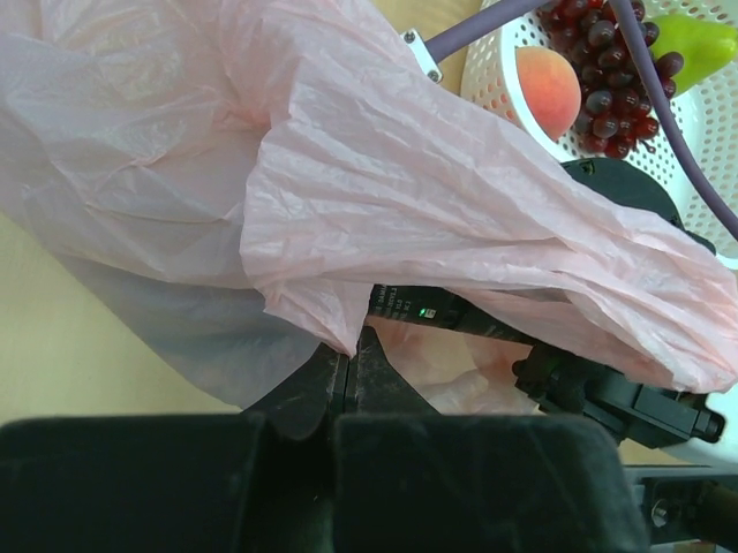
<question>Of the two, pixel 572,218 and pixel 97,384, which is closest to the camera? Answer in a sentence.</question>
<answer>Pixel 572,218 is nearer the lens.</answer>
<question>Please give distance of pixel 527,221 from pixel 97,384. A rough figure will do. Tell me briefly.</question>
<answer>~0.26 metres</answer>
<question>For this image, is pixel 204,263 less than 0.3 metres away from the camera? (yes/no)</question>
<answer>yes</answer>
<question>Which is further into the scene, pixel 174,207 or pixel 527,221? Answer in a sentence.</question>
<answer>That would be pixel 174,207.</answer>
